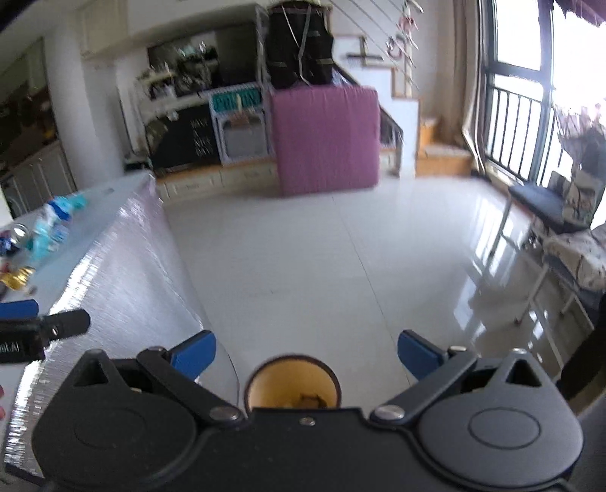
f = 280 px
(1) What's the range from the camera to the round bin @ (292, 384)?
Solution: roughly 0.80 m
(2) What's the range from the camera to pixel (91, 224)?
Solution: roughly 0.39 m
(3) What's the range from the camera to pixel (394, 157)?
Solution: roughly 2.13 m
(4) What's the range from the camera to pixel (226, 80)?
Solution: roughly 1.91 m
(5) What's the range from the camera to pixel (471, 109)?
Solution: roughly 1.97 m
